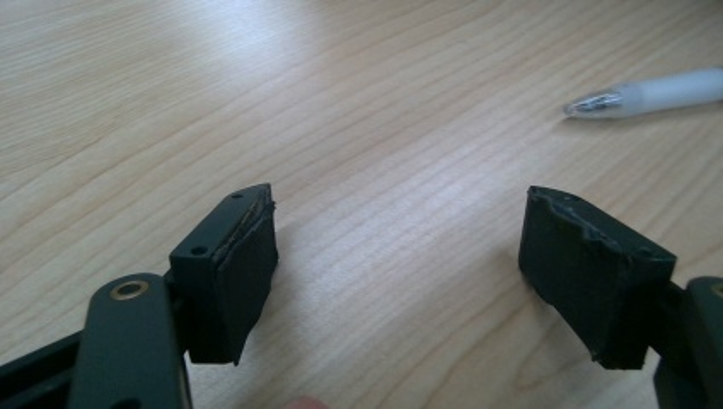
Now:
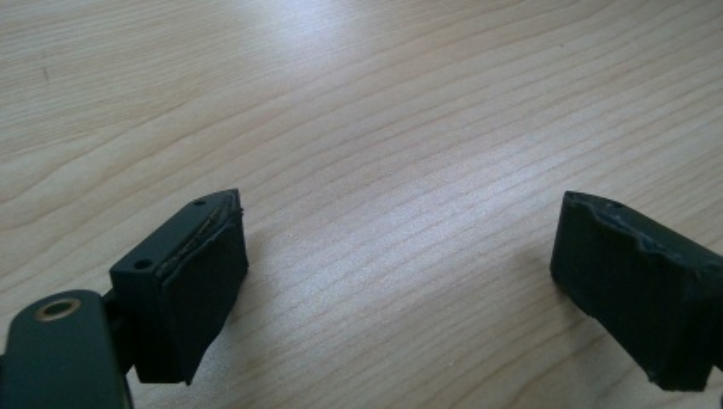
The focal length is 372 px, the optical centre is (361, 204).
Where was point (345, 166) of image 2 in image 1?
[268, 179]
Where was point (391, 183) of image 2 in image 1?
[313, 190]
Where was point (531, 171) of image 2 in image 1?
[444, 162]
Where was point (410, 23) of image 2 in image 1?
[321, 35]
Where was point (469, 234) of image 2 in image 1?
[391, 229]
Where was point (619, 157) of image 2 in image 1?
[524, 139]
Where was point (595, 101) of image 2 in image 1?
[499, 90]
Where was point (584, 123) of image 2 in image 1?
[490, 111]
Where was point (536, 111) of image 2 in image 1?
[445, 105]
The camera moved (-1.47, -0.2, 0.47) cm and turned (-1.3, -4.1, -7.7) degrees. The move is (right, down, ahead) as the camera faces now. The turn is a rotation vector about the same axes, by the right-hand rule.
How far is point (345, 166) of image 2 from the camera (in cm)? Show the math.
In image 1: (268, 179)
Lens distortion: small
With the camera's turn undone = (268, 179) rotated by (1.3, 4.1, 7.7) degrees = (300, 161)
Shift in x = 300 - 345 = -45 px
Pixels from centre = 300 - 361 = -61 px
Depth = (focal length * move right - pixels from centre * move ahead) / shift = (372 * (-1.47) - (-61) * 0.47) / (-45) = (-546.84 - (-28.67)) / (-45) = -518.17 / (-45) = 11.5 cm
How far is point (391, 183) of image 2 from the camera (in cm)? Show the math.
In image 1: (313, 190)
Lens distortion: small
With the camera's turn undone = (313, 190) rotated by (1.3, 4.1, 7.7) degrees = (343, 177)
Shift in x = 343 - 391 = -48 px
Pixels from centre = 343 - 361 = -18 px
Depth = (focal length * move right - pixels from centre * move ahead) / shift = (372 * (-1.47) - (-18) * 0.47) / (-48) = (-546.84 - (-8.46)) / (-48) = -538.38 / (-48) = 11.2 cm
